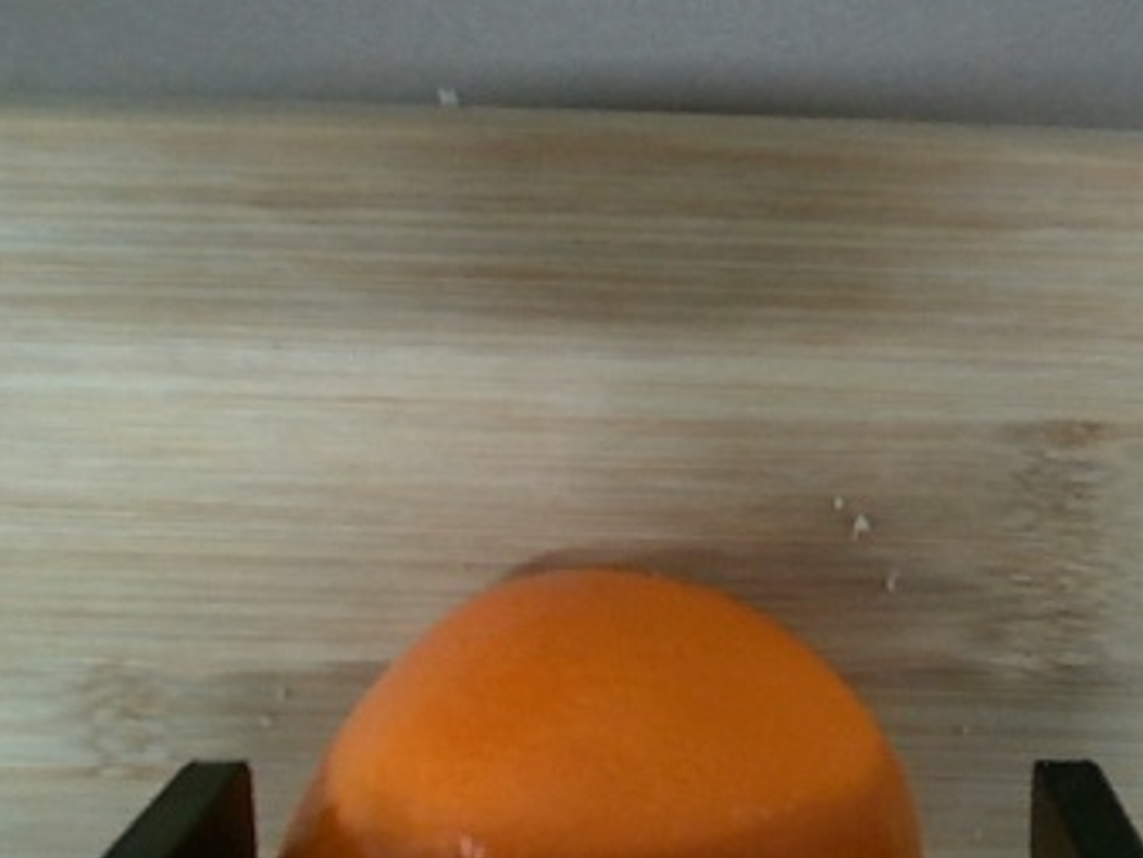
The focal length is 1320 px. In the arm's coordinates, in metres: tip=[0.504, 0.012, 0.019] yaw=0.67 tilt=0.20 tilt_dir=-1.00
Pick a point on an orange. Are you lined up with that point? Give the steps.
Orange: at (602, 852)
Where the gripper would land: (659, 683)
Offset right in the picture ≈ -0.001 m
Offset up in the picture ≈ 0.020 m (measured in the arm's xy plane; from this camera angle, the point appears below the landing spot)
Picture right, in the arm's axes = (cos(yaw), sin(yaw)) = (cos(0.67), sin(0.67)) = (0.784, 0.621)
Picture up, in the arm's axes = (-sin(yaw), cos(yaw)) = (-0.621, 0.784)
Move = offset right × picture right + offset up × picture up = -0.001 × (0.784, 0.621) + 0.020 × (-0.621, 0.784) = (-0.013, 0.015) m
Target = tip + move = (0.504, 0.012) + (-0.013, 0.015) = (0.491, 0.027) m
Length of the move = √((-0.013)² + 0.015²) = 0.01985 m
Lined up (within 0.02 m)? 0.01985 < 0.02, so yes
